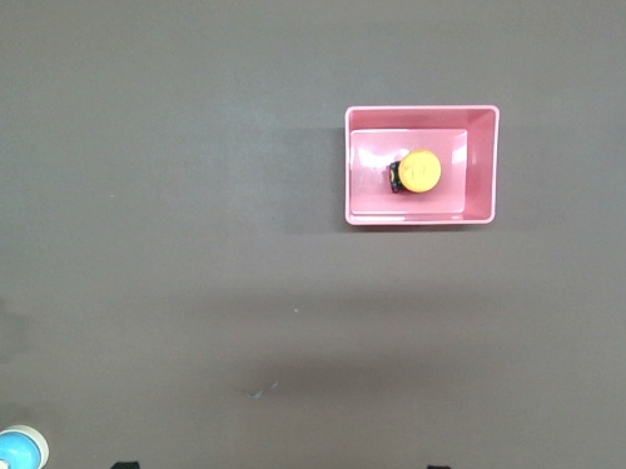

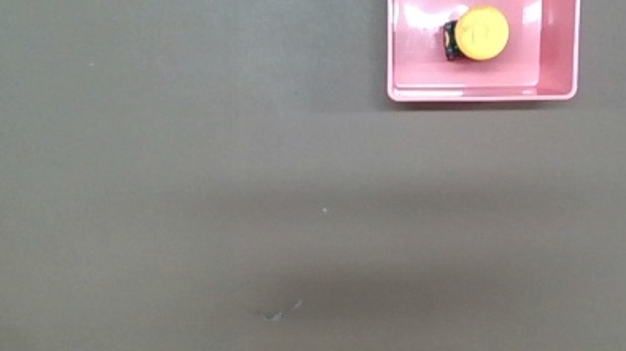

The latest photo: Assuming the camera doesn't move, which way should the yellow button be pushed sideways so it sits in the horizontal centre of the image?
Left.
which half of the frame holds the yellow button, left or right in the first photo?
Right.
